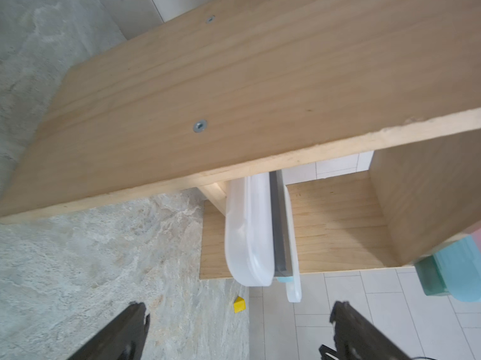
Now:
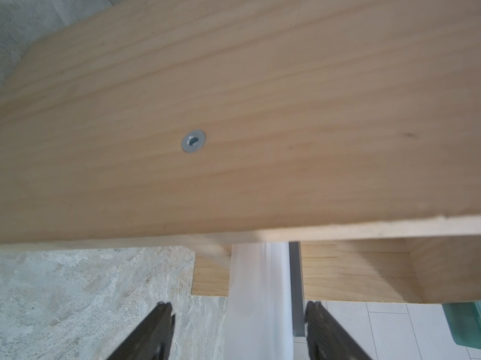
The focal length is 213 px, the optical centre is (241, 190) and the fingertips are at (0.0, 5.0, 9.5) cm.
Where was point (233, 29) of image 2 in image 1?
[220, 57]
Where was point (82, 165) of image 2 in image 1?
[130, 148]
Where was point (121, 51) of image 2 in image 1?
[144, 74]
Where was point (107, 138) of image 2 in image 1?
[143, 131]
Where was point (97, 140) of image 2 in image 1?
[137, 133]
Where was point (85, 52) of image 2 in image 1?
[116, 75]
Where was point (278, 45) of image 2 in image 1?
[248, 67]
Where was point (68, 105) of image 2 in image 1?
[112, 113]
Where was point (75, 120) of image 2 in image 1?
[119, 122]
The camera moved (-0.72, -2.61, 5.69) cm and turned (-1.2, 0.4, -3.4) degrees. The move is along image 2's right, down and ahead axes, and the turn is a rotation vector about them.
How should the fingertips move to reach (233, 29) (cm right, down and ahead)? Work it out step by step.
Match in image 1: (220, 57)
Lens distortion: small, but non-square pixels can throw off triangulation
Estimated depth ≈ 10.7 cm
Right of the camera ≈ -0.4 cm
Down from the camera ≈ -7.6 cm
Offset = (right, down, depth) - fingertips = (-0.4, -7.6, 10.7) - (0.0, 5.0, 9.5) = (-0.4, -12.6, 1.2) cm
Would the fingertips close on that exact spot? no
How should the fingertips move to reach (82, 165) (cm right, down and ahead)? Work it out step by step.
Match in image 1: (130, 148)
Lens distortion: small
Without the rotation = (130, 148) rotated by (1.2, -0.4, 3.4) degrees = (130, 137)
Parallax in x = 130 - 82 = 48 px
Pixels from centre = 130 - 241 = -111 px
Depth = (focal length * move right - pixels from centre * move ahead) / parallax = (213 * (-0.72) - (-111) * 5.69) / 48 = (-153.36 - (-631.59)) / 48 = 478.23 / 48 = 10.0 cm
Right of the camera = (x - centre x) * depth / focal length = (82 - 241) * 10.0 / 213 = -7.5 cm
Down from the camera = (y - centre y) * depth / focal length = (165 - 190) * 10.0 / 213 = -1.2 cm
Offset = (right, down, depth) - fingertips = (-7.5, -1.2, 10.0) - (0.0, 5.0, 9.5) = (-7.5, -6.2, 0.5) cm
Would the fingertips close on that exact spot? no
